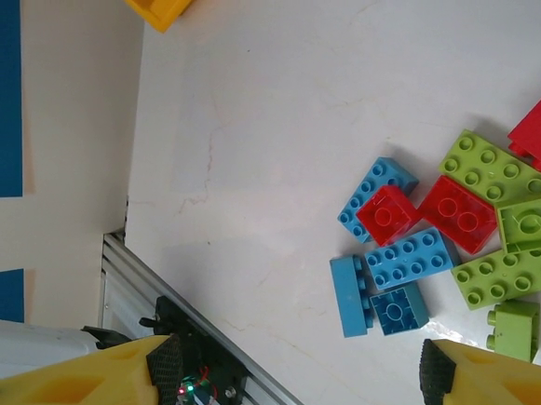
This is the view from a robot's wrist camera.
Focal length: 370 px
In this image, is the blue lego @ [357, 312] narrower than 1 cm? Reply YES or NO.
NO.

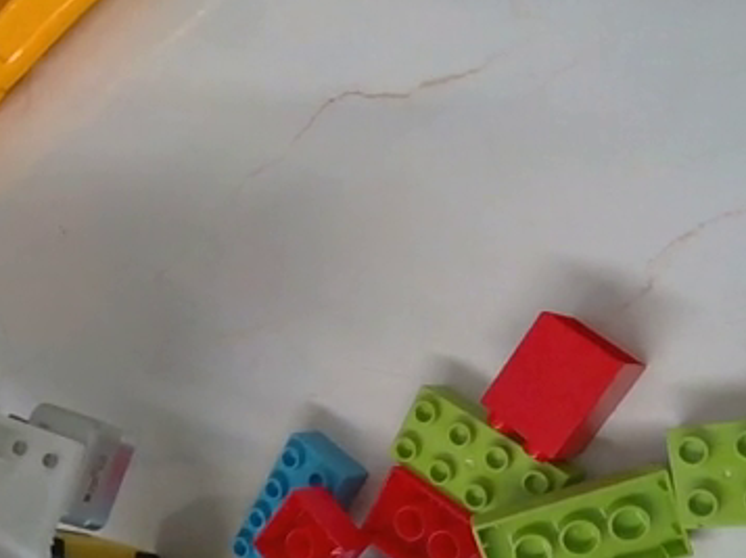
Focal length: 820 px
In this image, is the red lego @ [563, 379] narrower than 2 cm? Reply YES or NO.
NO.

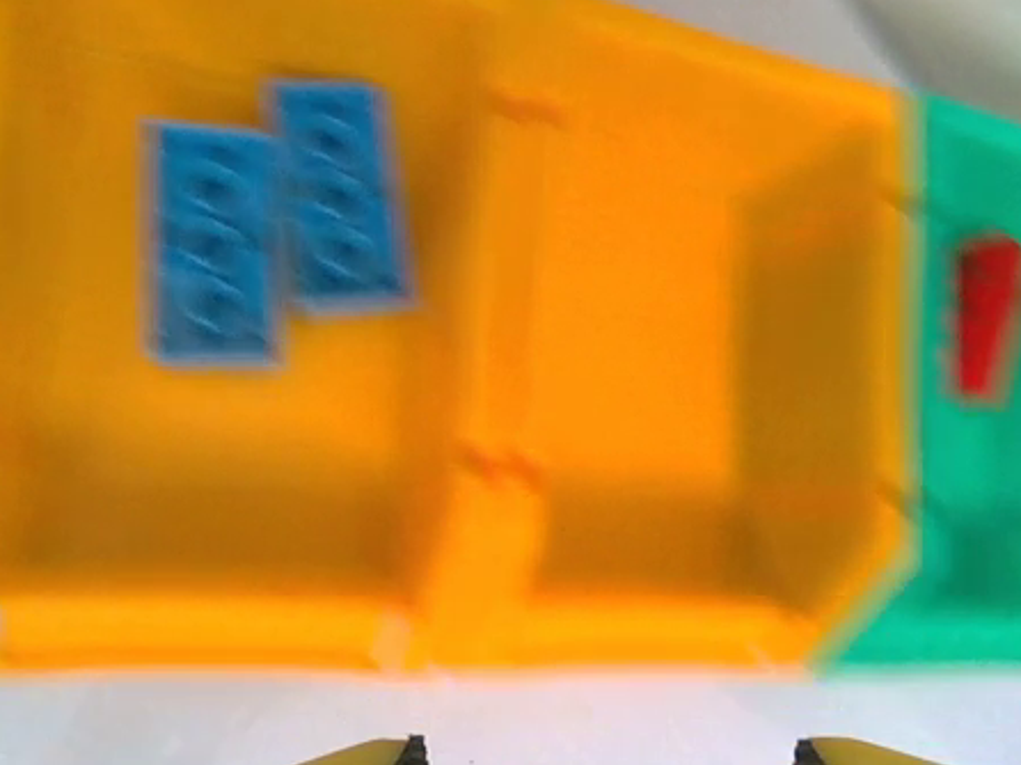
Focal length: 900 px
In this image, is the blue brick @ [218, 317] narrower than 1 cm? Reply YES or NO.
NO.

